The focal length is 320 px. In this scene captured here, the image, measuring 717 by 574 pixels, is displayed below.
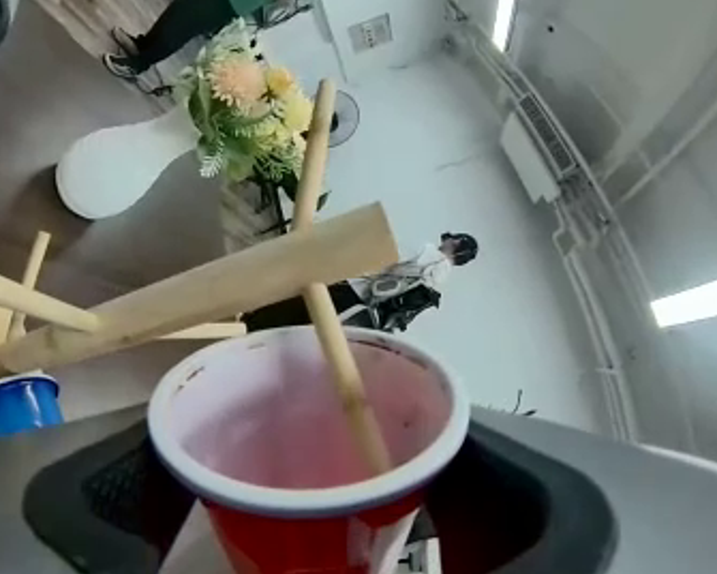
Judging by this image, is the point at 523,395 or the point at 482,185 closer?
the point at 523,395

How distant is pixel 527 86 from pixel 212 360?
11.533 feet

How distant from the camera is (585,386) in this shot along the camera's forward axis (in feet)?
9.520

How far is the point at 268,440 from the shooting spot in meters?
0.108

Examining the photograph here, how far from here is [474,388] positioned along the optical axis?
9.989 ft

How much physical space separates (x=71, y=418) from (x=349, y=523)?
1.088ft

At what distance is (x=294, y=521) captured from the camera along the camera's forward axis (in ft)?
0.254

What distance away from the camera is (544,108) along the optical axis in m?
2.447

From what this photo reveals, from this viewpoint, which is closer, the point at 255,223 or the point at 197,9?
the point at 197,9

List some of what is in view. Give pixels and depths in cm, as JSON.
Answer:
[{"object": "red cup", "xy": [296, 448], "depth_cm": 11.0}]

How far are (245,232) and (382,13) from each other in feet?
9.879

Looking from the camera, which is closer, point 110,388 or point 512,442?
point 512,442

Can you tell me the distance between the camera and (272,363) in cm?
10.7

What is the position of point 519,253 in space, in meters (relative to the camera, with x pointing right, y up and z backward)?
(1.679, 0.311, -3.263)

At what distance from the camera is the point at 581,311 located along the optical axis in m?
3.056

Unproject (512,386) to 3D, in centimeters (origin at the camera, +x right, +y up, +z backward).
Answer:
(147.2, -96.4, -300.5)

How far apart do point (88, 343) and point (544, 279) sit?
367.2 cm

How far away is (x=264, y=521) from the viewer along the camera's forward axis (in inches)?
3.05
